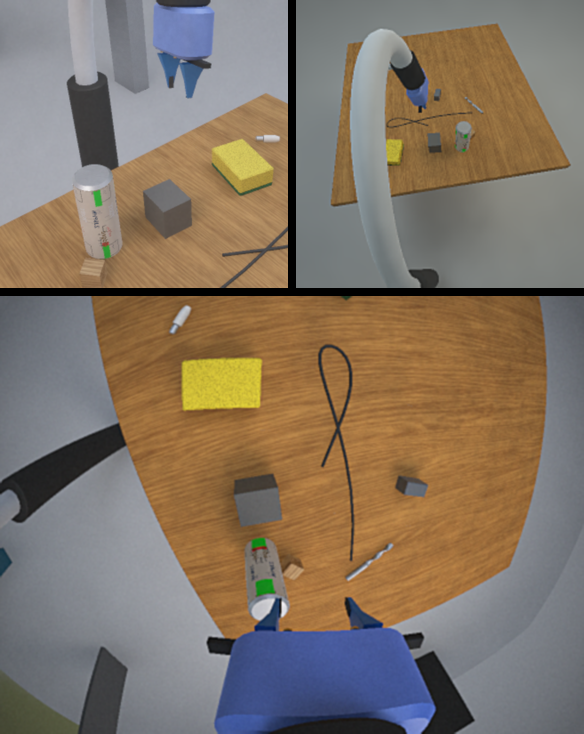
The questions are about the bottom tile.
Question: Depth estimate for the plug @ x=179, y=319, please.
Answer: 23.0 centimeters.

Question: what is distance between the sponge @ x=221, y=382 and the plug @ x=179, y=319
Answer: 10.9 centimeters.

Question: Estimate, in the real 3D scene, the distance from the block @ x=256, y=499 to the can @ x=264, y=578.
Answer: 10.1 centimeters.

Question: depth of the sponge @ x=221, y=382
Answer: 26.3 centimeters.

